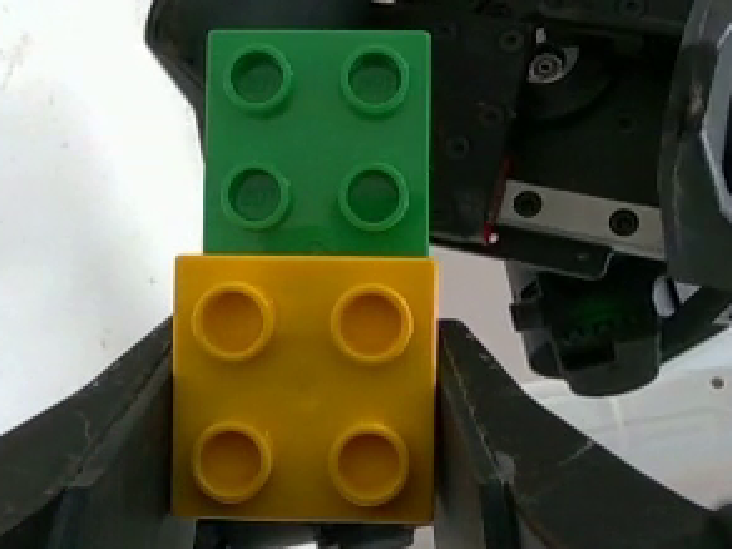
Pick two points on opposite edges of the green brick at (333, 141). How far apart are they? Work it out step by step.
Actual size ≈ 3.0 cm
Edge pixels: (205, 139), (426, 144)
Size in pixels = √((426 − 205)² + (144 − 139)²) = 221 px
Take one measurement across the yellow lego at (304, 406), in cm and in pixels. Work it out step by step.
Actual size ≈ 3.2 cm
Edge pixels: (304, 256), (304, 520)
Size in pixels = 520 − 256 = 264 px
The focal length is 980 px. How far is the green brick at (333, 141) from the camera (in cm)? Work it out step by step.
Distance from the camera = focal length × actual size ÷ size in pixels = 980 × 3.0 ÷ 221 = 13.3 cm
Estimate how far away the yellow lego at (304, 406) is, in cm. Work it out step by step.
Distance from the camera = focal length × actual size ÷ size in pixels = 980 × 3.2 ÷ 264 = 11.9 cm
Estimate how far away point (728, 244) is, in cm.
16.6
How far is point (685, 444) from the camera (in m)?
0.508
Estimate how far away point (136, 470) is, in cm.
9.6
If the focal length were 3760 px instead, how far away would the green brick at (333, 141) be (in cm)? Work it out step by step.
Distance from the camera = focal length × actual size ÷ size in pixels = 3760 × 3.0 ÷ 221 = 51.0 cm
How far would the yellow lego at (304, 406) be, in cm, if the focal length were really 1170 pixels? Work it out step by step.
Distance from the camera = focal length × actual size ÷ size in pixels = 1170 × 3.2 ÷ 264 = 14.2 cm
